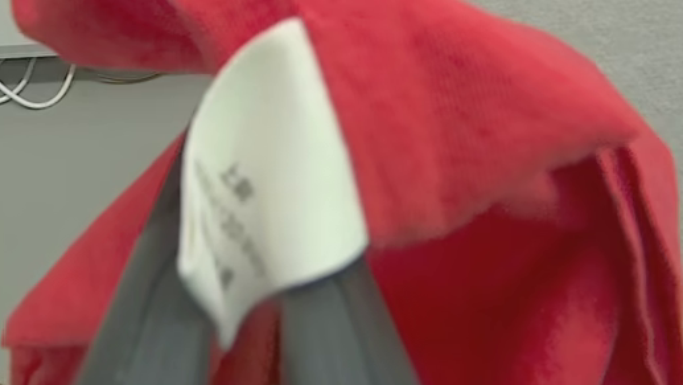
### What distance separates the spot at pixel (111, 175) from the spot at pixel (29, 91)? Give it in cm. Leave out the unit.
20.6

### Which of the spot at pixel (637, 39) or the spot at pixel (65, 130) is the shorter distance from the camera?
spot at pixel (637, 39)

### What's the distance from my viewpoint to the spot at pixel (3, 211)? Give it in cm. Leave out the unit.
69.6

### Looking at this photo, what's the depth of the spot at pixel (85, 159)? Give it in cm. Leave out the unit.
76.0

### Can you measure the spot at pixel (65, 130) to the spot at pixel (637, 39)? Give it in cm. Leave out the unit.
66.2

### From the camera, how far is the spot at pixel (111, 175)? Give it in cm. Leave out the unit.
74.5

